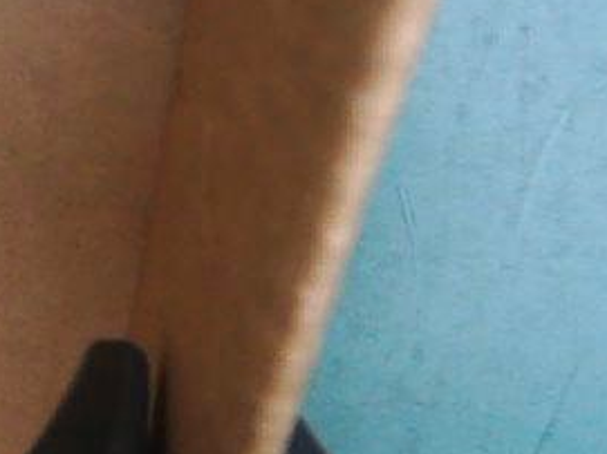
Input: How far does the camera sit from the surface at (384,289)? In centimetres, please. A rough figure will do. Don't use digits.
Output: Twenty-three centimetres
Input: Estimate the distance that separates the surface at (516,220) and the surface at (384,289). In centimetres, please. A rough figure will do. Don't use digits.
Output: Three centimetres
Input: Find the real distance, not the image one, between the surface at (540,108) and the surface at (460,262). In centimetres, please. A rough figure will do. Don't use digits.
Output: Four centimetres
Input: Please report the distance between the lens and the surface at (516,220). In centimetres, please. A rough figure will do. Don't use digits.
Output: Twenty-three centimetres
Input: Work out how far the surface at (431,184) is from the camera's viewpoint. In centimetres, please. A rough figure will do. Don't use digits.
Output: Twenty-three centimetres
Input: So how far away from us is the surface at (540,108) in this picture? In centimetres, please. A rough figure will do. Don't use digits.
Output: Twenty-three centimetres
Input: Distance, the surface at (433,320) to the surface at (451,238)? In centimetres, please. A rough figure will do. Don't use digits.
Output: Two centimetres
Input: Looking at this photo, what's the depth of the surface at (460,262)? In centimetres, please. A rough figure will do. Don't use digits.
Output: Twenty-three centimetres
